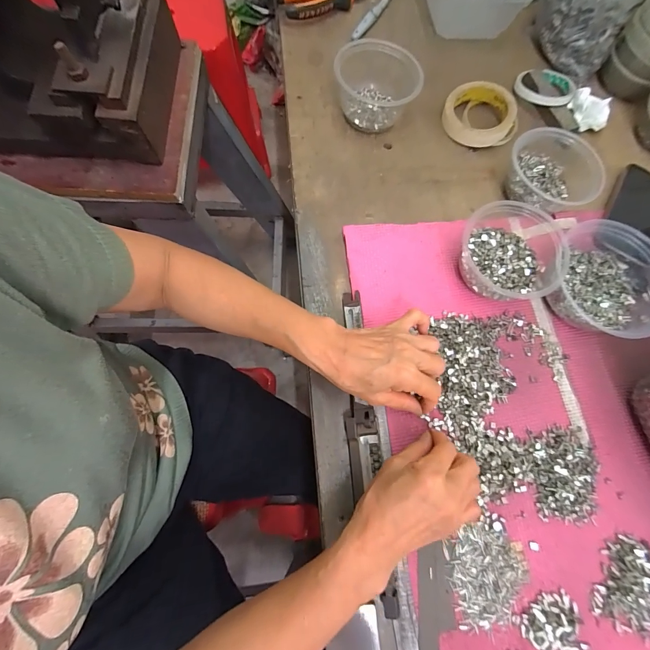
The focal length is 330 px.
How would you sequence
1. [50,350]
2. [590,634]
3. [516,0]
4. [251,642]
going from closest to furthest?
[50,350] < [251,642] < [590,634] < [516,0]

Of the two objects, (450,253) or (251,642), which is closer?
(251,642)

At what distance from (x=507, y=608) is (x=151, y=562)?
1.393 ft

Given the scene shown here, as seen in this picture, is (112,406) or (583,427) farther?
(583,427)

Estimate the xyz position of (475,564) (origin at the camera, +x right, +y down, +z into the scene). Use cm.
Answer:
(14.6, 23.1, 31.4)

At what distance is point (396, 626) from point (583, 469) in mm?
245

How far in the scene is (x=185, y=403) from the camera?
45.6cm

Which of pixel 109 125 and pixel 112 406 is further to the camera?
pixel 109 125

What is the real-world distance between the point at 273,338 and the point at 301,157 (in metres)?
0.27

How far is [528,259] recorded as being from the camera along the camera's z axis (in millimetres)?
379

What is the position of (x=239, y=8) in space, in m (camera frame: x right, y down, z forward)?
(-0.324, -1.204, 1.229)

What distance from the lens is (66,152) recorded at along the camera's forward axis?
455mm

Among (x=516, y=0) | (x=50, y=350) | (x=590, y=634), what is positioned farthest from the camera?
(x=516, y=0)

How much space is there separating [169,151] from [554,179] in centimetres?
54.3

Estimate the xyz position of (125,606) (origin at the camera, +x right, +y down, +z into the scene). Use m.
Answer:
(-0.243, 0.343, 0.415)

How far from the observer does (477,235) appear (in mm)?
382

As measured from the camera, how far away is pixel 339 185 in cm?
43.6

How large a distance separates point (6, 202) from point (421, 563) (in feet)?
1.44

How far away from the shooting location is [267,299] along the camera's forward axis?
332mm

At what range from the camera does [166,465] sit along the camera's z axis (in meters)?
0.41

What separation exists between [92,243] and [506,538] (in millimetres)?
460

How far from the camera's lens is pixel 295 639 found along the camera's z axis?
0.808ft

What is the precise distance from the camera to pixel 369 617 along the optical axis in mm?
307
